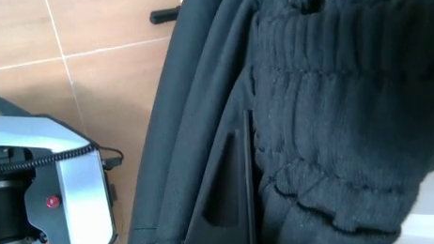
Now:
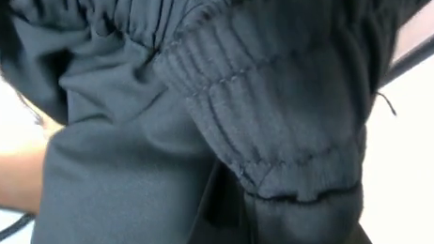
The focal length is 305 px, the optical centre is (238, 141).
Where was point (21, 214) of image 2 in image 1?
[87, 141]
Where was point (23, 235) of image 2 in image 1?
[85, 160]
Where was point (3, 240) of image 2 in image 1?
[67, 159]
